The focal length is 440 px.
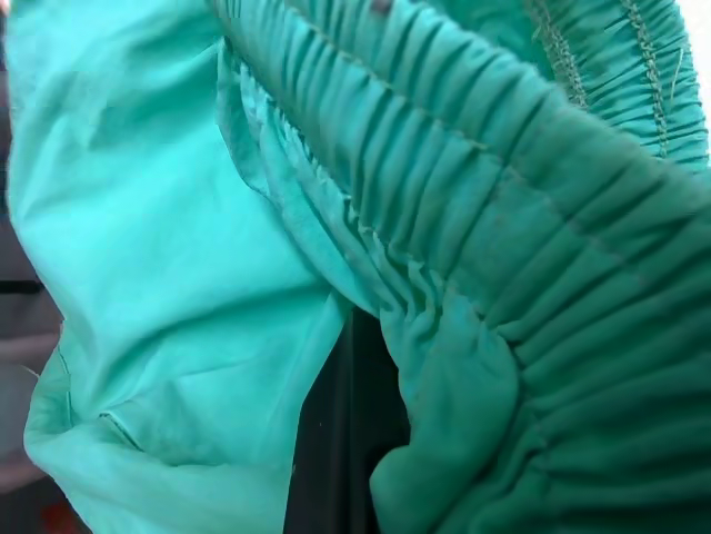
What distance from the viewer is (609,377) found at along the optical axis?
6.4cm

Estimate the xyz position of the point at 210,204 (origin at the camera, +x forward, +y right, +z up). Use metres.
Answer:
(0.110, -0.035, 0.016)

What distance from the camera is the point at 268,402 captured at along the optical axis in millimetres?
96

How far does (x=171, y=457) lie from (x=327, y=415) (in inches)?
2.08

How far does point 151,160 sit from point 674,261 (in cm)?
11.8

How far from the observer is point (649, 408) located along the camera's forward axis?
6.1cm

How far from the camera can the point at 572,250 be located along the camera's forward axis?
69 mm

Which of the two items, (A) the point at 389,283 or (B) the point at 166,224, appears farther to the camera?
(B) the point at 166,224

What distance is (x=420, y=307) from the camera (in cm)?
6.9

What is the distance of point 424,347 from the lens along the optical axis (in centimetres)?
6.8

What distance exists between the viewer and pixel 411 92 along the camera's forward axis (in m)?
0.063

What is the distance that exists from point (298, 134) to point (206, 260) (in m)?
0.041

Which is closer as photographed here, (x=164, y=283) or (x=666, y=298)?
(x=666, y=298)

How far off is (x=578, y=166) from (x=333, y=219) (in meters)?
0.040

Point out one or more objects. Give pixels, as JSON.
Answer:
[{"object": "gathered waistband", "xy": [522, 223]}]

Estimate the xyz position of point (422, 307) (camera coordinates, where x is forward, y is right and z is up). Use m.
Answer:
(0.069, 0.011, -0.006)

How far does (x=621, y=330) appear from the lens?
6.4cm

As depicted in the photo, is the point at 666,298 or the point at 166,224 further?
the point at 166,224
